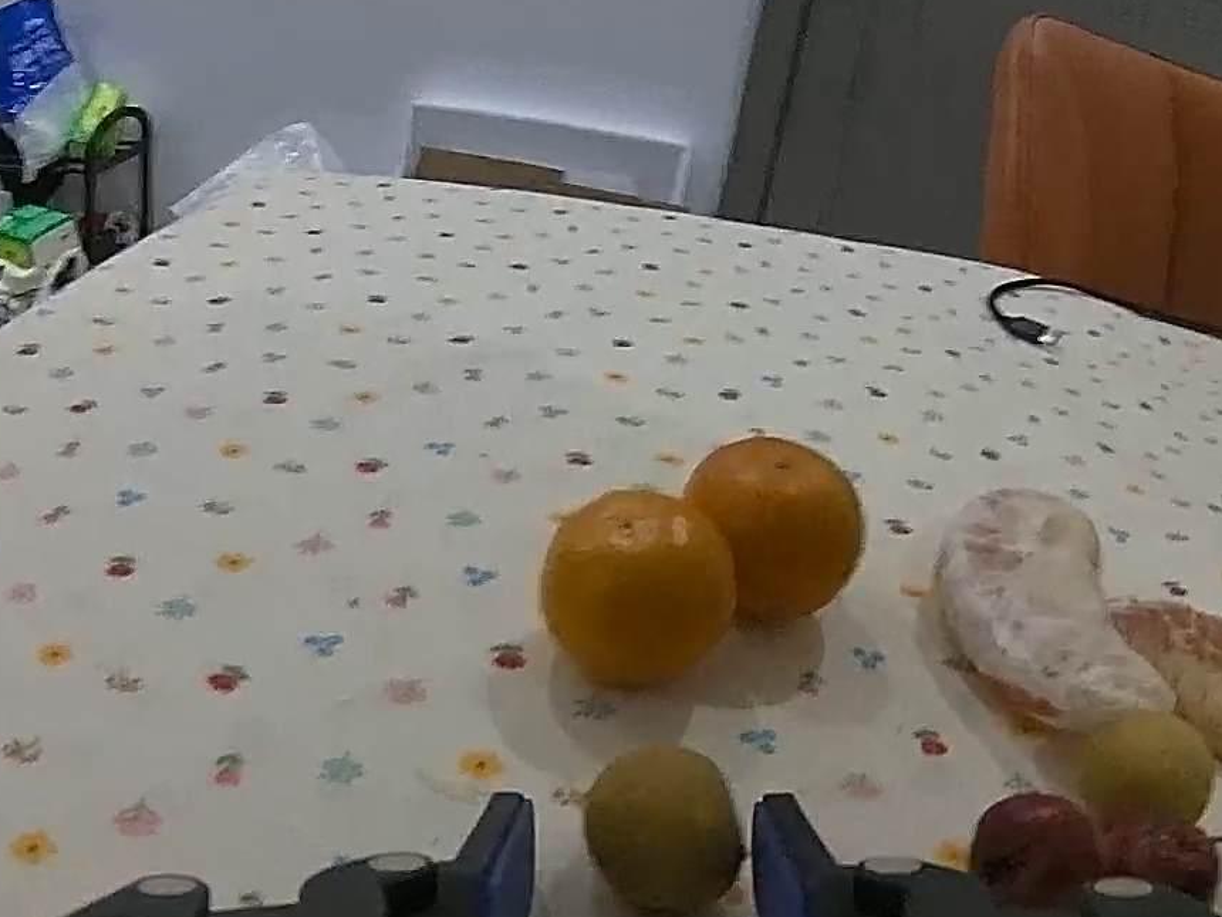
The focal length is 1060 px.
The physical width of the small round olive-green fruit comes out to 0.9 inches.
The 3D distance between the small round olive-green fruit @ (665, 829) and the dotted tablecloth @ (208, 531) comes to 5.3 inches.
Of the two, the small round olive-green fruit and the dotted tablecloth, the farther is the dotted tablecloth.
